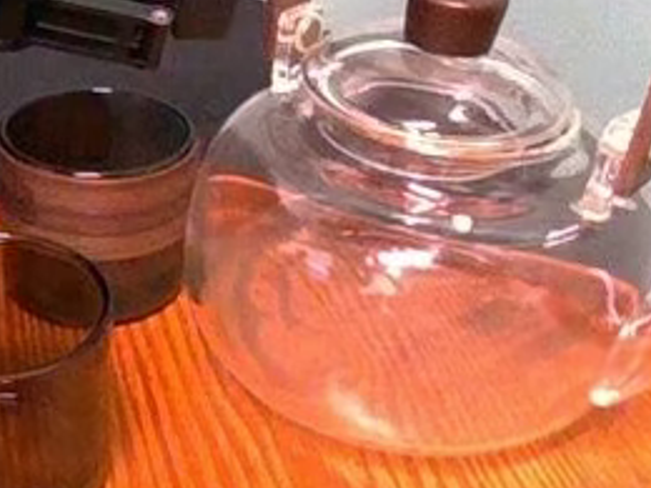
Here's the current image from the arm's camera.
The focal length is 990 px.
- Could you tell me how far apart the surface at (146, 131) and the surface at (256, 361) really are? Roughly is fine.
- approx 4 inches
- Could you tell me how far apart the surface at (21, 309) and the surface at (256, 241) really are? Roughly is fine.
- approx 3 inches
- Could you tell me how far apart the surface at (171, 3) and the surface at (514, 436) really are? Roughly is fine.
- approx 6 inches
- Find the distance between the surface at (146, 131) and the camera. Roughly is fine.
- 14 inches or so.
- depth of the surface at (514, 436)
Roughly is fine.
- Around 12 inches.
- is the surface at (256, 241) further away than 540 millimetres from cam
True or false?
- false
